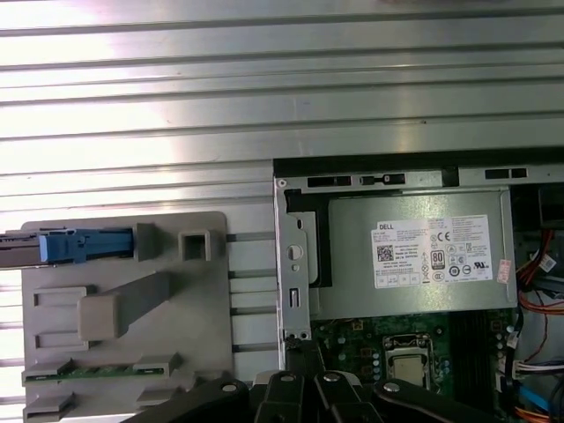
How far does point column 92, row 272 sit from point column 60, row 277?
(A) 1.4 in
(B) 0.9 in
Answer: A
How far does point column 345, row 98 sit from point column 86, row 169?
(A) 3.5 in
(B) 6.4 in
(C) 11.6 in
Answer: C
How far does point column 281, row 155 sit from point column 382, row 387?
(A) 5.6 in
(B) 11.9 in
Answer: B
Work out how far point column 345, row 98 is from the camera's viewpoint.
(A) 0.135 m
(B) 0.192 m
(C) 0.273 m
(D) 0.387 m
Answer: D
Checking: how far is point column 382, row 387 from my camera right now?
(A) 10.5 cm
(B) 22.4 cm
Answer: A
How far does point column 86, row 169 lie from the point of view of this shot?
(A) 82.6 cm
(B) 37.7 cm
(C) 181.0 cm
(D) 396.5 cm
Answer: B
